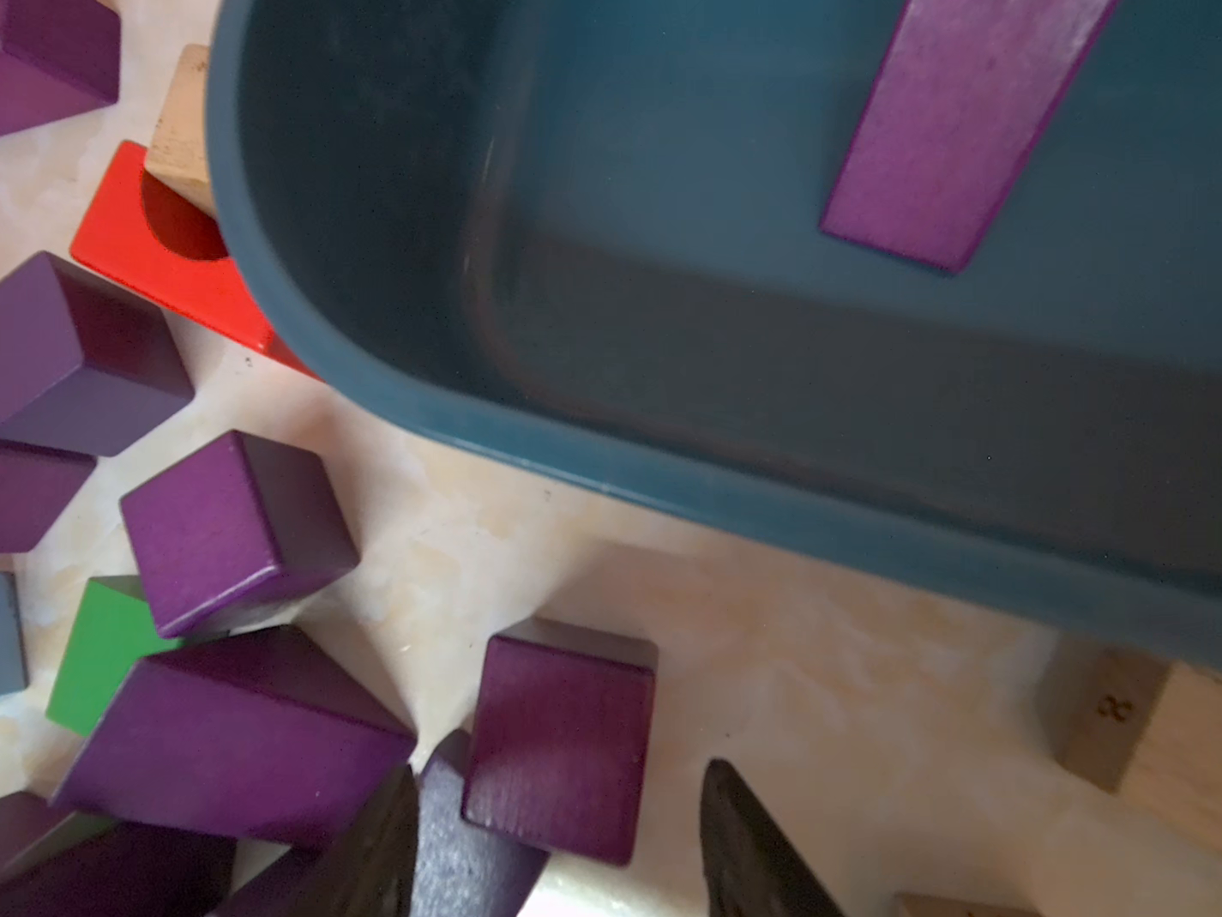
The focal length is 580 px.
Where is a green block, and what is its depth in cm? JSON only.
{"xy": [111, 639], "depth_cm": 12.9}
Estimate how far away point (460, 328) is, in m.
0.13
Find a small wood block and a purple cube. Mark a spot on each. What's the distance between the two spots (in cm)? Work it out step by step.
Small wood block: at (562, 710), depth ≈ 9.7 cm
Purple cube: at (237, 527), depth ≈ 11.1 cm
Offset across the image ≈ 6.8 cm
Depth offset = 11.1 − 9.7 = 1.4 cm
Distance = √(offset across the image² + depth offset²) = √(6.8² + 1.4²) = 6.9 cm
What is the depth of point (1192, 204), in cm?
11.2
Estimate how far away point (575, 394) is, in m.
0.13
